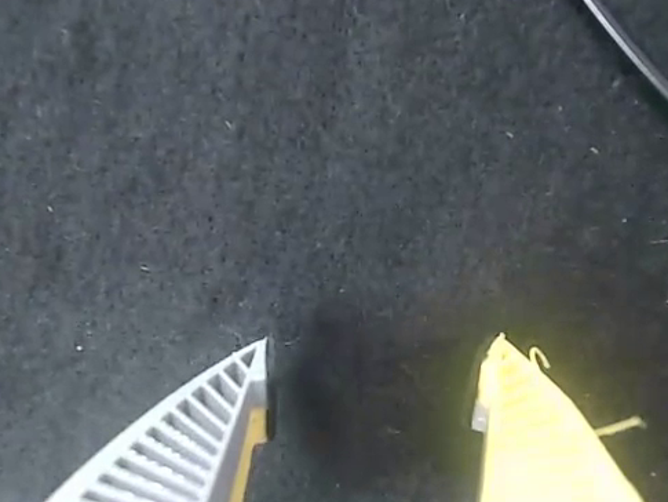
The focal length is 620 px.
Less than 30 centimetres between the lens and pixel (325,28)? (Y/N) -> Y
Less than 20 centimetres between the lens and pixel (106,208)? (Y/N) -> Y
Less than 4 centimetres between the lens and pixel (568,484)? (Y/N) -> N
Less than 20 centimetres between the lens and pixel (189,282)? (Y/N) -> Y
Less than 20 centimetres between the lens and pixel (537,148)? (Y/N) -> Y
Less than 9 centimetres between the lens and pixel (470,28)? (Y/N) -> N
